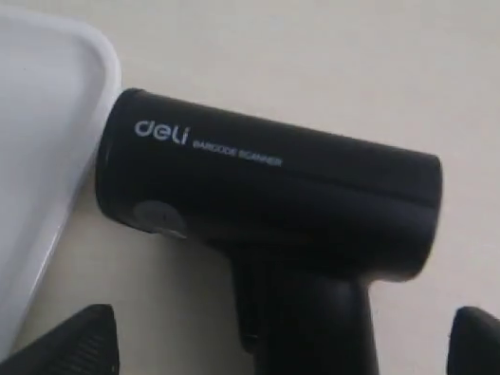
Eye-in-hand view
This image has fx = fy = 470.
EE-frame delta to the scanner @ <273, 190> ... left 0.2cm, then up 3.1cm, then forward 2.4cm
